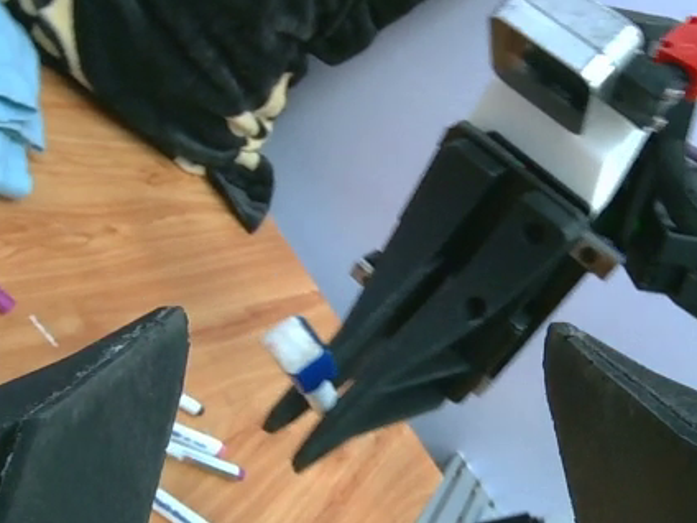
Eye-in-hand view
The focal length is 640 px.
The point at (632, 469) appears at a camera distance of 9.6 centimetres.
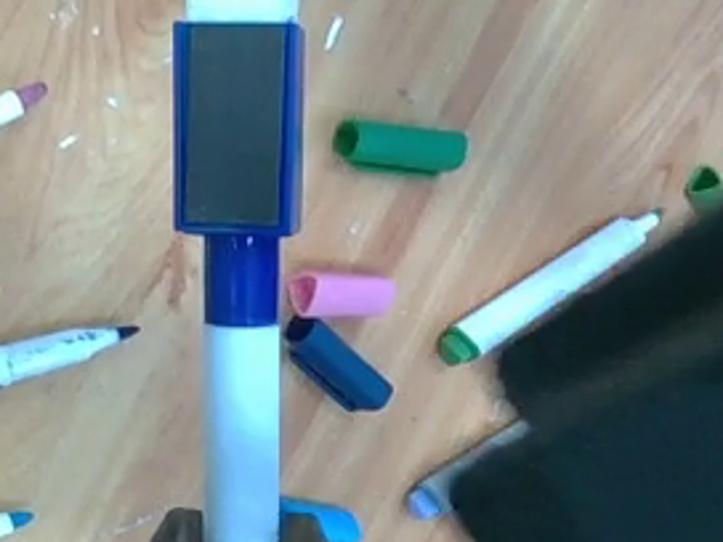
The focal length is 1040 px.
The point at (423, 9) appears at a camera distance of 29.6 centimetres.
